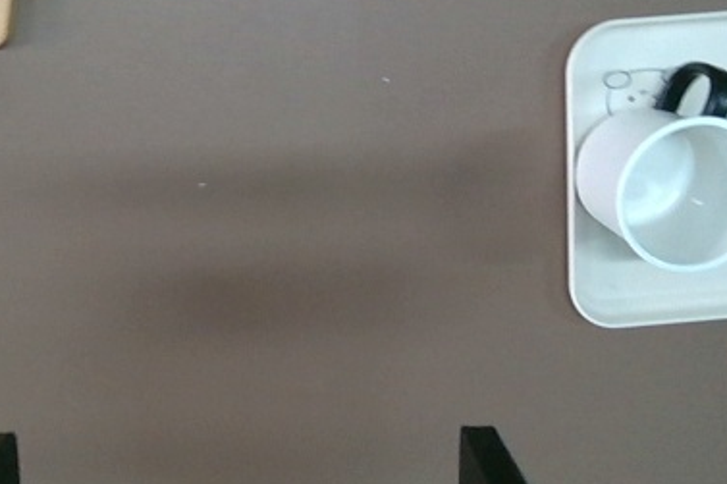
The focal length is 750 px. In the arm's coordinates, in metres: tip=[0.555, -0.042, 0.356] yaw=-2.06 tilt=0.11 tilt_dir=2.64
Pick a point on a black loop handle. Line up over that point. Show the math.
Black loop handle: pixel (720, 97)
Going straight down, the gripper lands at: (276, 148)
Gap right in the image ≈ 0.293 m
Gap up in the image ≈ 0.033 m
Image right, in the arm's axes = (cos(yaw), sin(yaw)) = (cos(-2.06), sin(-2.06)) = (-0.470, -0.883)
Image up, in the arm's axes = (-sin(yaw), cos(yaw)) = (0.883, -0.470)
Move = gap right * image right + gap up * image up = 0.293 * (-0.470, -0.883) + 0.033 * (0.883, -0.470) = (-0.109, -0.274) m
Goal = tip + move = (0.555, -0.042) + (-0.109, -0.274) = (0.446, -0.316) m
Length of the move = sqrt((-0.109)^2 + (-0.274)^2) = 0.295 m
Already lined up (within 0.02 m)? 0.295 >= 0.02, so no
